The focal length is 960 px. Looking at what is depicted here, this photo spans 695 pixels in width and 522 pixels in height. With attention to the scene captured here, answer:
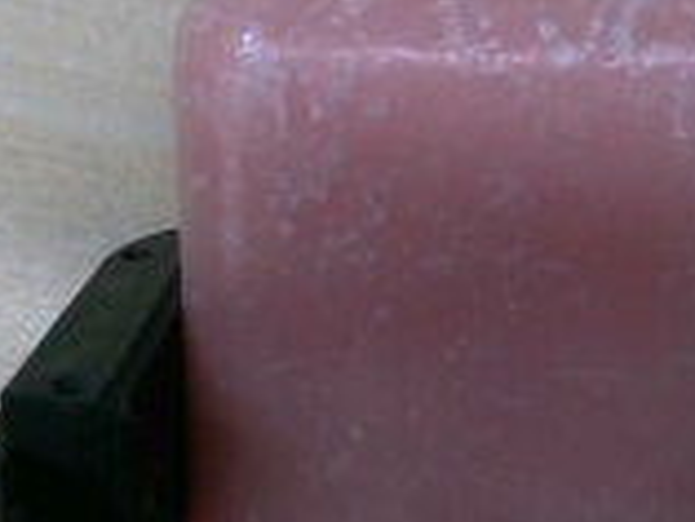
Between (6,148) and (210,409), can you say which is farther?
(6,148)

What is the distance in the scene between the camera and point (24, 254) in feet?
0.36

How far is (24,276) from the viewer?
0.11 meters

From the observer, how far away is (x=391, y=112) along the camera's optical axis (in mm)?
72

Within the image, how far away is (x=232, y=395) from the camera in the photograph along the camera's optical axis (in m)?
0.08

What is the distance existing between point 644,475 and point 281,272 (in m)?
0.03

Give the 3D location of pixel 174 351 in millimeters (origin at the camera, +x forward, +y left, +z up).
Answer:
(84, 15, -8)

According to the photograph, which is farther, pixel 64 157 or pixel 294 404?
pixel 64 157

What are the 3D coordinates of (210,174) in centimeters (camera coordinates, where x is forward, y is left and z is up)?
(7.7, 1.1, 0.7)

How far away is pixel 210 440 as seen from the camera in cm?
8.4

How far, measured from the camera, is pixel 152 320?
0.268 ft

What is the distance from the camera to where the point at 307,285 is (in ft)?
0.25

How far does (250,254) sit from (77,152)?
0.04 m

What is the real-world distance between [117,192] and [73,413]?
43 millimetres

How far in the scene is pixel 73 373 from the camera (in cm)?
7.3

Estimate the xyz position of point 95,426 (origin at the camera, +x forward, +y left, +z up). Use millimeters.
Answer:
(70, 18, -12)

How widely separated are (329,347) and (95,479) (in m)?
0.02

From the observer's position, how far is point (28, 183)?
0.11m
